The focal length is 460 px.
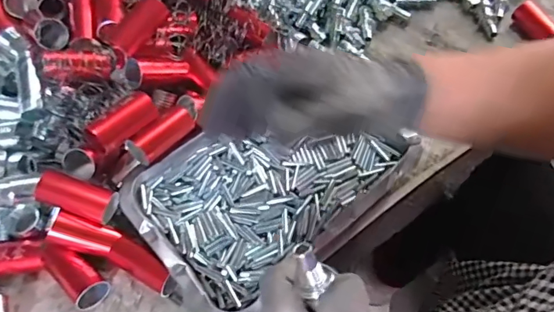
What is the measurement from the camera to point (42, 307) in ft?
1.330

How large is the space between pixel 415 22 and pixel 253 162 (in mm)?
296

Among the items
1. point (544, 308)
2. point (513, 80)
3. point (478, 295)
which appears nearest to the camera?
point (544, 308)

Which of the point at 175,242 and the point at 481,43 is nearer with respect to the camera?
the point at 175,242

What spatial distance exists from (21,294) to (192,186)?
17.6 centimetres

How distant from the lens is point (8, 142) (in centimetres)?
45.5

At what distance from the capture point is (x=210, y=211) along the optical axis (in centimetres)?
42.5

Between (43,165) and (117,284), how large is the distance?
0.138 meters

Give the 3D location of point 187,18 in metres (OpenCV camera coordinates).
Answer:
(-0.099, -0.151, 0.516)

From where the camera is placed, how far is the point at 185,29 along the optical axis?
51.7 cm

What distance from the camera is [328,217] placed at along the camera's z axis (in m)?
0.421

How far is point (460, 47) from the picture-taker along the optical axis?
553mm

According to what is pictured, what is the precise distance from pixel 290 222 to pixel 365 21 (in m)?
0.285

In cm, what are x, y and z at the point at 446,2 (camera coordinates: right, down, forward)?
(22.1, -20.0, 59.1)

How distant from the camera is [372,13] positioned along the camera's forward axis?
567 millimetres

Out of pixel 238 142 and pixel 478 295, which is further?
pixel 478 295

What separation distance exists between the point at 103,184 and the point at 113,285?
0.095 m

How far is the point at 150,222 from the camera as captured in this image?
0.414m

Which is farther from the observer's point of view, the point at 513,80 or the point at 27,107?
the point at 27,107

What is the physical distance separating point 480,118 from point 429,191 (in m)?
0.119

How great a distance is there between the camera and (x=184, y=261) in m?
0.394

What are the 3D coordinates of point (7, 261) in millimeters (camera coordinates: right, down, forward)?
(-232, 91, 403)

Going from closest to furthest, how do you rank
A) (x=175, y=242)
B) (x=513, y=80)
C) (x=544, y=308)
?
(x=544, y=308) < (x=513, y=80) < (x=175, y=242)
